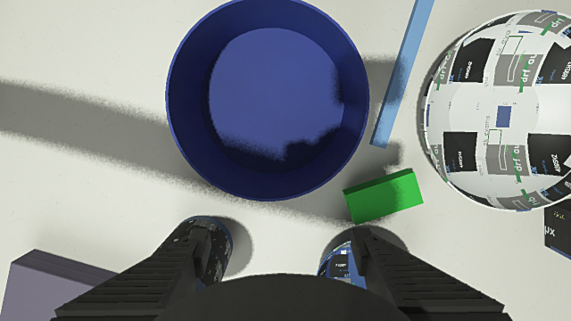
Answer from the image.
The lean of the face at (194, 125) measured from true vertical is 3 deg.
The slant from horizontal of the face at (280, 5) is 89 deg.
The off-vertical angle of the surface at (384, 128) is 90 deg.
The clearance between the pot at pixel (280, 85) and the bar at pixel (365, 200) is 4.3 centimeters.
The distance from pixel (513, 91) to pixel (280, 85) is 24.2 centimeters.
